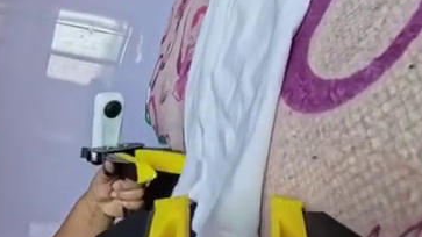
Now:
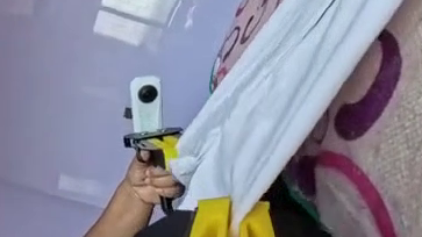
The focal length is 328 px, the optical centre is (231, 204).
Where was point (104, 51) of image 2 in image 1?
[57, 95]
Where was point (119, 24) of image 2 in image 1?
[71, 67]
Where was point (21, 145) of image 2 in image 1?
out of view
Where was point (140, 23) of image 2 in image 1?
[92, 63]
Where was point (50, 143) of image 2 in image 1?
[14, 191]
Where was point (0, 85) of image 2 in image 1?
out of view
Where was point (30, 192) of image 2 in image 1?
out of view
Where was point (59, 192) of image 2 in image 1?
out of view
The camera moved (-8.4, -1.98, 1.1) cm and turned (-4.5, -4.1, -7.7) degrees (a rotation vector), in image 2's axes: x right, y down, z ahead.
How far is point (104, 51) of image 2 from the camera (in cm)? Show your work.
Same point in image 1: (57, 95)
Lens distortion: too large to triangulate
Estimated depth ~ 227.8 cm
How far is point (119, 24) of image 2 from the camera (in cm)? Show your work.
Same point in image 1: (71, 67)
Lens distortion: too large to triangulate
Estimated depth ~ 220.1 cm
